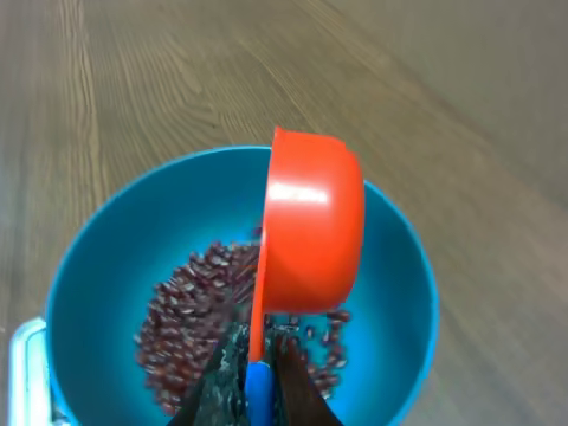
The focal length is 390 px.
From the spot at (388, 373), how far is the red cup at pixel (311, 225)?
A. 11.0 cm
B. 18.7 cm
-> A
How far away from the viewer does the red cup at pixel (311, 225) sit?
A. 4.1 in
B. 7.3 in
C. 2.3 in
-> A
